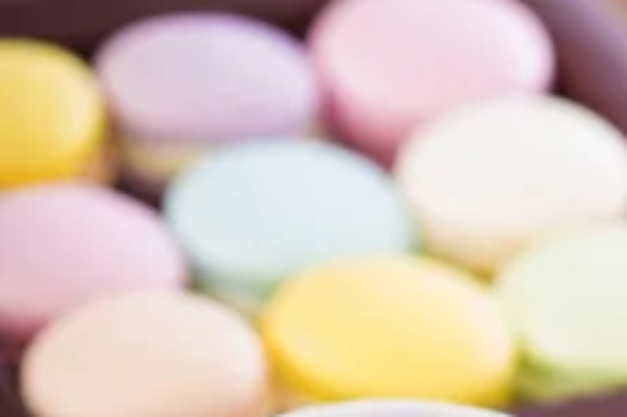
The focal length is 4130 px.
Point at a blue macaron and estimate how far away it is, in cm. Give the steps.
Position in the image: (282, 213)
Edge pixels: (173, 227), (402, 200)
Span in pixels = √((402 − 173)² + (227 − 200)²) = 231 px
Real span ≈ 4.3 cm
Depth = focal length × real span ÷ span in pixels = 4130 × 4.3 ÷ 231 = 76.9 cm
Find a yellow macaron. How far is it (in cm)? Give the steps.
Position in the image: (388, 333)
Edge pixels: (263, 322), (513, 344)
Span in pixels = √((513 − 263)² + (344 − 322)²) = 251 px
Real span ≈ 4.5 cm
Depth = focal length × real span ÷ span in pixels = 4130 × 4.5 ÷ 251 = 74.0 cm
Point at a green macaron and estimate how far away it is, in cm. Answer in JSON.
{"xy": [625, 309], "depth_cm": 74.0}
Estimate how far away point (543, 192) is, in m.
0.773
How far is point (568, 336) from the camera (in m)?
0.736
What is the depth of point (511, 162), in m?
0.778
